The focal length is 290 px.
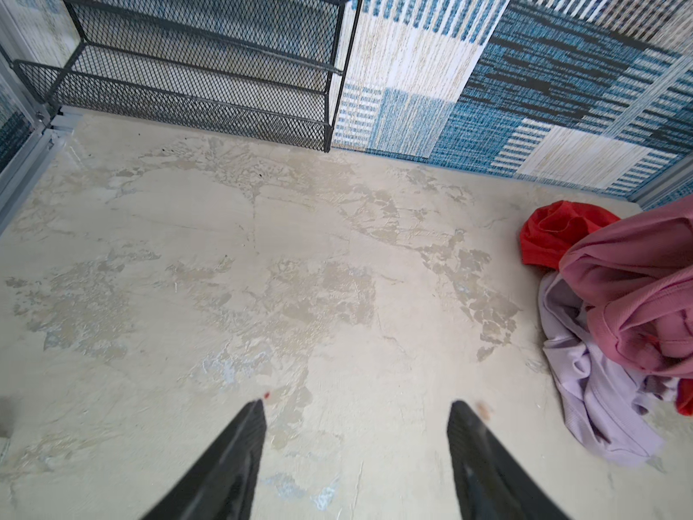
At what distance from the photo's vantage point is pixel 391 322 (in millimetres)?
381

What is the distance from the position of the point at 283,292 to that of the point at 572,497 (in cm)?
39.8

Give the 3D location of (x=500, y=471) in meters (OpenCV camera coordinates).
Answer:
(0.035, 0.044, 0.065)

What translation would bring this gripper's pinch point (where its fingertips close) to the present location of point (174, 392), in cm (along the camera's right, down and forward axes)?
(-17.1, 7.3, 20.1)

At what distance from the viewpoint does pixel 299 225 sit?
1.388 ft

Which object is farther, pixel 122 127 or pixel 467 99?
pixel 467 99

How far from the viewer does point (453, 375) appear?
14.36 inches

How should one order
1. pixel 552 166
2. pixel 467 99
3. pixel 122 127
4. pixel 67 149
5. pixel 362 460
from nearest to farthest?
pixel 362 460 < pixel 67 149 < pixel 122 127 < pixel 467 99 < pixel 552 166

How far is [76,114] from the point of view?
447 mm

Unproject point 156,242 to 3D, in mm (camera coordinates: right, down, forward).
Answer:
(-232, -21, 366)

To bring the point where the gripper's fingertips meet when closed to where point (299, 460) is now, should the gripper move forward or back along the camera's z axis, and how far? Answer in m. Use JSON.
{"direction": "forward", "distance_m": 0.195}

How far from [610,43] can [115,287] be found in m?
0.743

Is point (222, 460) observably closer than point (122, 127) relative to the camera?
Yes

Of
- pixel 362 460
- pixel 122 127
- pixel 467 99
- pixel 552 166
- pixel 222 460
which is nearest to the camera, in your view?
pixel 222 460

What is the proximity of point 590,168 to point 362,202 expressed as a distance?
0.544 m

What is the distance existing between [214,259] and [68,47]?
34.1 cm

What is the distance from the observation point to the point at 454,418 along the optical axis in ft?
0.297

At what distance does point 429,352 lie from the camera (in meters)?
0.372

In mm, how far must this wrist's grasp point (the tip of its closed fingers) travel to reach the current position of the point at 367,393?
256

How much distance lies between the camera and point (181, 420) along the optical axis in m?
0.287

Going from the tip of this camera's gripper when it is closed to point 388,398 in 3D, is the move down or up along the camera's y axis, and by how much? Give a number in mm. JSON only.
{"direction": "down", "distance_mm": 99}

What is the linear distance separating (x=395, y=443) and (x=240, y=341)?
7.78 inches

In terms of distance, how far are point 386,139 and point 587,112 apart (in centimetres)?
37.3

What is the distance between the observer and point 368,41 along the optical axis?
16.27 inches

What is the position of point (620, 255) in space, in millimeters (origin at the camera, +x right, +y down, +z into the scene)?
(289, -4, 296)

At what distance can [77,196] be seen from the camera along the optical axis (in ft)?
1.225
